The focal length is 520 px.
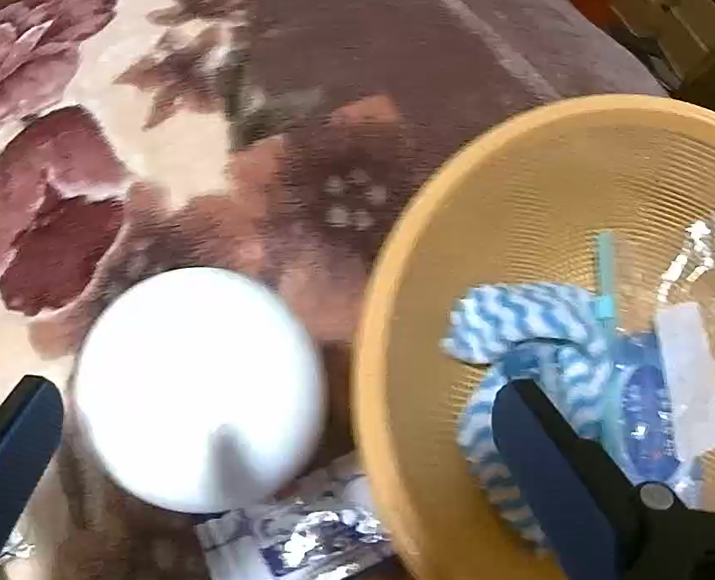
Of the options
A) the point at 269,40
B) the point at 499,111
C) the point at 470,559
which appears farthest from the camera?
the point at 269,40

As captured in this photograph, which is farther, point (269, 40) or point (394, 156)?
point (269, 40)

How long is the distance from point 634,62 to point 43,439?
1.892 feet

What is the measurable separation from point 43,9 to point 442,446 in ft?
2.508

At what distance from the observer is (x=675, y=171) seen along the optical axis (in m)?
0.259

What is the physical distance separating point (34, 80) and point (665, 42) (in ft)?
4.603

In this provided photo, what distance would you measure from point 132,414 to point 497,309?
0.194 m

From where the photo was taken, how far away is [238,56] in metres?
0.449

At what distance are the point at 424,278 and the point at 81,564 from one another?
28.0 cm

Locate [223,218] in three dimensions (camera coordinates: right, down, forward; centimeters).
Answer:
(-9.7, -5.2, 36.5)

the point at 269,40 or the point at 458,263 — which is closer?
the point at 458,263

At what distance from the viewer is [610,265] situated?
0.961 feet

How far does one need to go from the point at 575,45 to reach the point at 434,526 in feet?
1.386

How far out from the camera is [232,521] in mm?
279

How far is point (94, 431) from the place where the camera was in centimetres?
18.1

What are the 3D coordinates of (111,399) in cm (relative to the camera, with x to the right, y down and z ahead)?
(-9.4, 4.4, 18.2)

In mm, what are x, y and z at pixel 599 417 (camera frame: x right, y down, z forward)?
(132, 69, 252)

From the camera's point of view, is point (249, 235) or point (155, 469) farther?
point (249, 235)

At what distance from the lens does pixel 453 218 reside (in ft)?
0.852

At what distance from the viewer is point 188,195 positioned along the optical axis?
0.380m

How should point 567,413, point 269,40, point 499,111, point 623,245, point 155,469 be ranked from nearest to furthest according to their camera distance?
point 155,469 < point 567,413 < point 623,245 < point 499,111 < point 269,40

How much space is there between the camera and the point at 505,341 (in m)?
0.275

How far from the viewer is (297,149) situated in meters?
0.386
